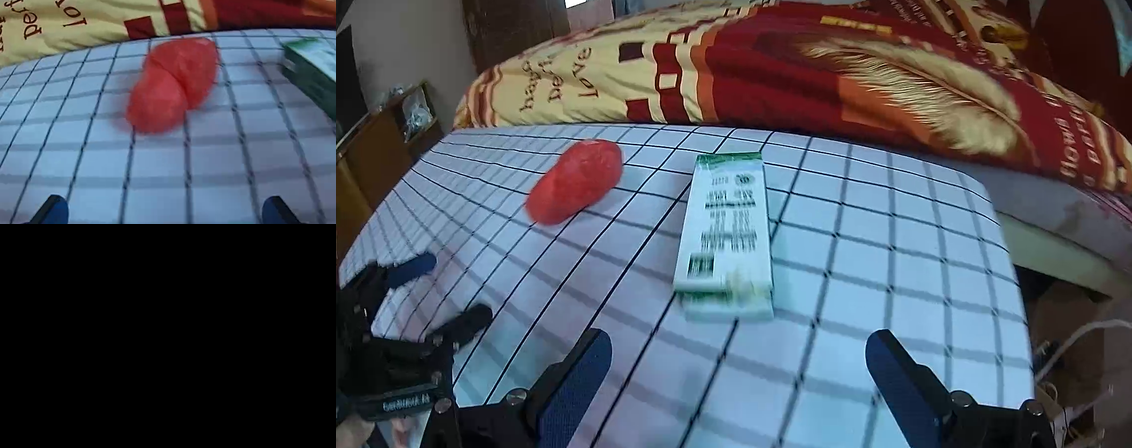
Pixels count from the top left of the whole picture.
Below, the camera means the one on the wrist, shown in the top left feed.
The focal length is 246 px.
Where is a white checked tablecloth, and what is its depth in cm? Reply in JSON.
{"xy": [130, 197], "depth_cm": 16.9}
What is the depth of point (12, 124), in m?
0.247
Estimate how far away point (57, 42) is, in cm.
37.0
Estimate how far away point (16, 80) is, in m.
0.324
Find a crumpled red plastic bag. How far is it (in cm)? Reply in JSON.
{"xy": [174, 86], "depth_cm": 19.1}
